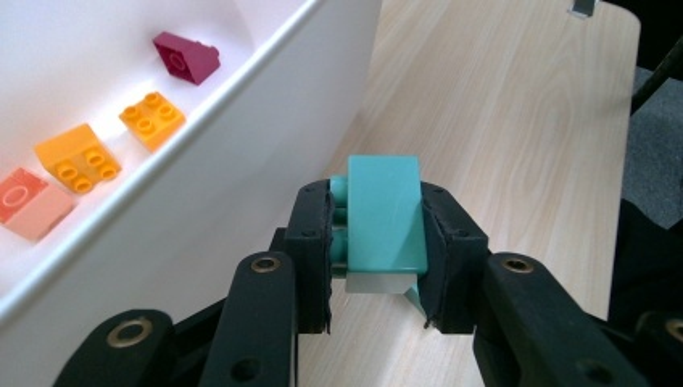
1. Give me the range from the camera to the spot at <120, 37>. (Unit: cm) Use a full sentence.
The camera is separated from the spot at <120, 37> by 24.6cm.
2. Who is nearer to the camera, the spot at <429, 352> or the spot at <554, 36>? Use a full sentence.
Out of the spot at <429, 352> and the spot at <554, 36>, closest to the camera is the spot at <429, 352>.
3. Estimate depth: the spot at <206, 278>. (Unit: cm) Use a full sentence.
In camera coordinates, the spot at <206, 278> has a depth of 13.0cm.
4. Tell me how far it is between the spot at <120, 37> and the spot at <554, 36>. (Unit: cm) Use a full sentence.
Between the spot at <120, 37> and the spot at <554, 36>, the distance is 39.0cm.
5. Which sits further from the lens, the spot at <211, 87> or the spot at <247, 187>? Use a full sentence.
Of the spot at <247, 187> and the spot at <211, 87>, the more distant from the viewpoint is the spot at <211, 87>.
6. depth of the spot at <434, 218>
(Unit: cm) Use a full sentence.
From the viewpoint of this photo, the spot at <434, 218> is 7.6cm away.
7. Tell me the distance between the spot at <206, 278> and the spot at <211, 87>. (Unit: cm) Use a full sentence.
The spot at <211, 87> lies at a distance from the spot at <206, 278> of about 19.6cm.
